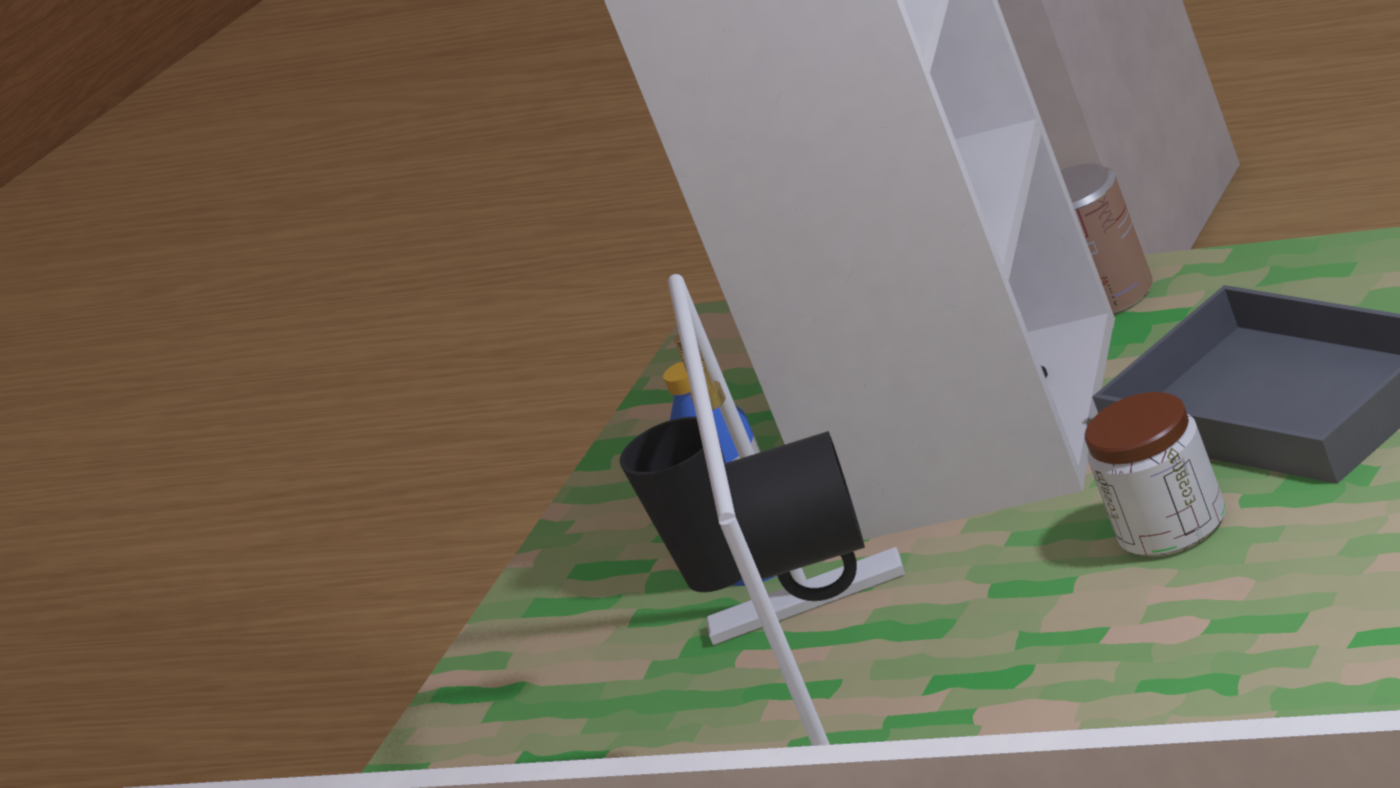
So how far away from us is the cup at (681, 501) in this picture? (in meters) -> 3.96 m
What's the range from the camera to the tray at (1278, 380)? (in meters) -> 4.29 m
what's the real distance the cup at (681, 501) to pixel (1146, 503)
(in meters) -> 0.38 m
